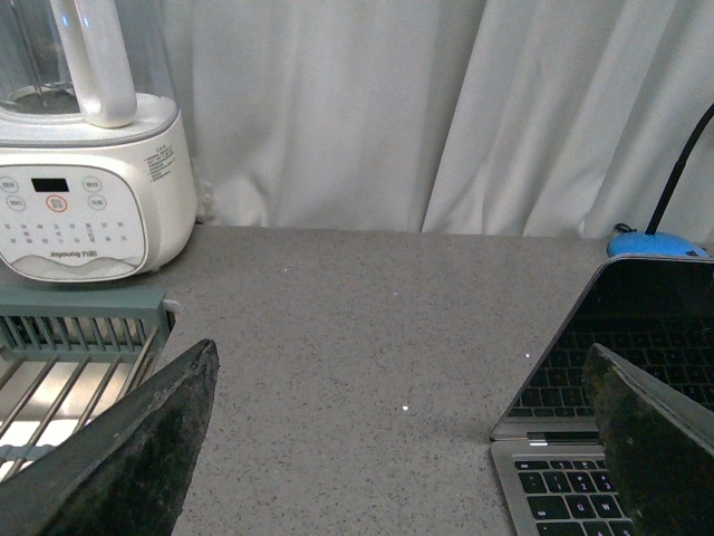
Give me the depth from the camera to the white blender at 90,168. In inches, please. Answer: 16.6 in.
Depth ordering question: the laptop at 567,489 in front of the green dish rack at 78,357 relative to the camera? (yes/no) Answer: Yes.
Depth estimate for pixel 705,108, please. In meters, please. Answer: 0.579 m.
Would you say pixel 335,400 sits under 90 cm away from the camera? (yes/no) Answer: Yes.
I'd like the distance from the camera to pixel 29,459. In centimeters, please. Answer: 38.7 cm.
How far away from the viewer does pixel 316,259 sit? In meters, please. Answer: 0.588 m.
